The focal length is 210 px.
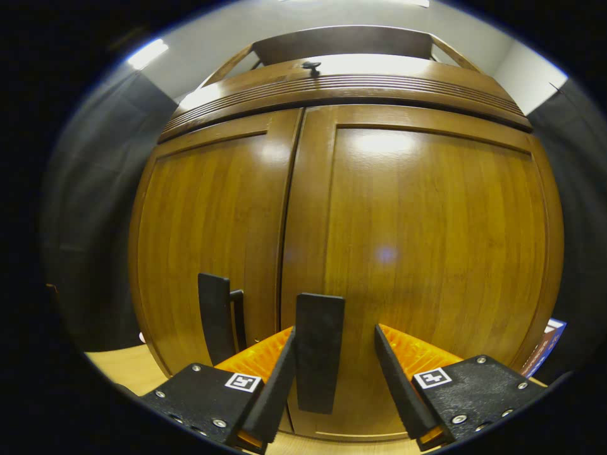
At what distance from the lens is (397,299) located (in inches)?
5.11

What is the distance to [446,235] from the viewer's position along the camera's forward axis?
4.91 inches

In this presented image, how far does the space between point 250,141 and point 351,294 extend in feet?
0.627

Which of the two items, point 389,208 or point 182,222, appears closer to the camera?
point 389,208

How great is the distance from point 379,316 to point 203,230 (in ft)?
0.610

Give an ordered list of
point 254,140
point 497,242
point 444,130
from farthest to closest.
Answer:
1. point 254,140
2. point 444,130
3. point 497,242

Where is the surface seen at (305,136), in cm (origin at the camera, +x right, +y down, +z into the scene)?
(-0.1, -9.7, 17.2)

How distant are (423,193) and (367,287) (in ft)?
0.307

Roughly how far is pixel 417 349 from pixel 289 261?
0.386 feet

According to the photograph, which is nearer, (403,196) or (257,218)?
(403,196)

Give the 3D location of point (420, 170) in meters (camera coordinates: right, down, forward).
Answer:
(0.092, -0.053, 0.138)

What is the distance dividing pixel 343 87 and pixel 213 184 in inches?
7.15

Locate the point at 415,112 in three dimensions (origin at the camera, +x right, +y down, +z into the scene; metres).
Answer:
(0.101, -0.128, 0.143)

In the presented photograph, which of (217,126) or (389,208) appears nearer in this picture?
(389,208)

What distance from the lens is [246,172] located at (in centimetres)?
18.5

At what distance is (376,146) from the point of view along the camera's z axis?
0.151 m

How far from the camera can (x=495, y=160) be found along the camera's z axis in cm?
11.2

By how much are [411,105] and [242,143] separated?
18.4cm

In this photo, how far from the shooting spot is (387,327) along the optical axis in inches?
4.91

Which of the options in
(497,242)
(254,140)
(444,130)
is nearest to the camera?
(497,242)

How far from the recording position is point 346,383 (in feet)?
0.402

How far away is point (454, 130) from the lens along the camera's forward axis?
0.423 ft

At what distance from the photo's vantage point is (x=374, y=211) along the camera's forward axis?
145mm
